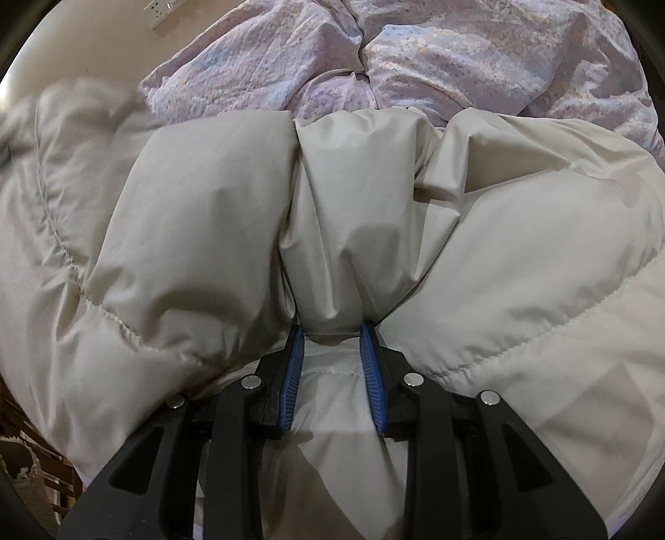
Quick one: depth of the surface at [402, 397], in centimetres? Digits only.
7.0

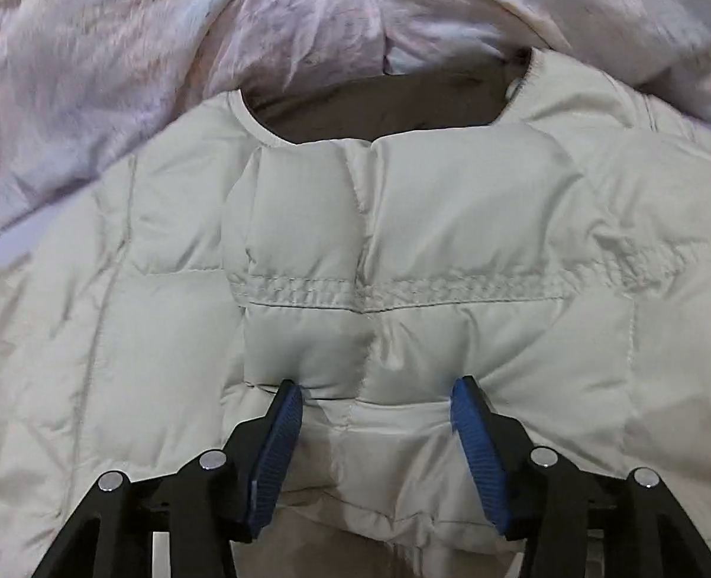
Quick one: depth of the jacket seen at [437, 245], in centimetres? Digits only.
11.1

